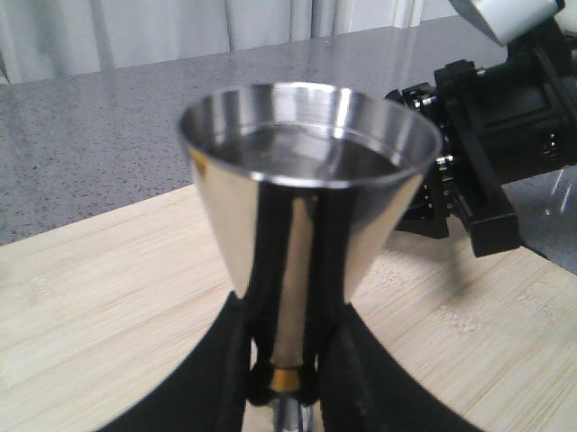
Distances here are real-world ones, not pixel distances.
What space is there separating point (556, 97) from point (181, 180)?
25.9cm

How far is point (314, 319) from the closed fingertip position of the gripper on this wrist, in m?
0.032

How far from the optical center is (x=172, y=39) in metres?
0.602

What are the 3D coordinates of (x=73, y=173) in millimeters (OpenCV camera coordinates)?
(-171, -20, 356)

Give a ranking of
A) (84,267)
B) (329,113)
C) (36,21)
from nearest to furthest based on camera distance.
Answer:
(329,113), (84,267), (36,21)

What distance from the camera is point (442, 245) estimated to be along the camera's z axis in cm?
27.3

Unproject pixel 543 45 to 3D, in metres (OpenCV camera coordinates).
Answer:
(0.122, -0.073, 0.216)

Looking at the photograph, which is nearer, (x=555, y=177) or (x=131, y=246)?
(x=131, y=246)

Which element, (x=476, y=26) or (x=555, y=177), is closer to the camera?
(x=476, y=26)

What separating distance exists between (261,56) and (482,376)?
0.546m

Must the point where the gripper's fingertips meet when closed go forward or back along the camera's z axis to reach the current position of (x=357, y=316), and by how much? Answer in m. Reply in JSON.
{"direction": "back", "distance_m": 0.022}

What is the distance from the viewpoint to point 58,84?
1.680 feet

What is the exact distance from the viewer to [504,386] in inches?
7.78

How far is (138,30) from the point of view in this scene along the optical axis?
0.585m

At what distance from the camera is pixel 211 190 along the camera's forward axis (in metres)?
0.071

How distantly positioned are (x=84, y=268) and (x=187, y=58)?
446 mm

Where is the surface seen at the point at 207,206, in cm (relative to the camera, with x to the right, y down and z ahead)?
(-1.4, 0.2, 7.7)

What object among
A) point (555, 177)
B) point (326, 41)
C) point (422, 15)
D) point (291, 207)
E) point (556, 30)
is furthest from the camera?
point (422, 15)

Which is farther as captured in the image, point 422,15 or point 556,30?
point 422,15

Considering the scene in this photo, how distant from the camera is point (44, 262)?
0.245 meters

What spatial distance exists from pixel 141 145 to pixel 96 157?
0.133ft

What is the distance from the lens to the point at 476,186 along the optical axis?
0.199 m

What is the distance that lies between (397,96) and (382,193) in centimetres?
21.9

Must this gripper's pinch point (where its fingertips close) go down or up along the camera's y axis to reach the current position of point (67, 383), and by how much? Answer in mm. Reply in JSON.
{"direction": "down", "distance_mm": 44}

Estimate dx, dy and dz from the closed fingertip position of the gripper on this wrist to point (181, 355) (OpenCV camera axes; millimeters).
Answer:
(-48, 38, 85)

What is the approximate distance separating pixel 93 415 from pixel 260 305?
13.2 cm

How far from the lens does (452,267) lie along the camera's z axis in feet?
0.843
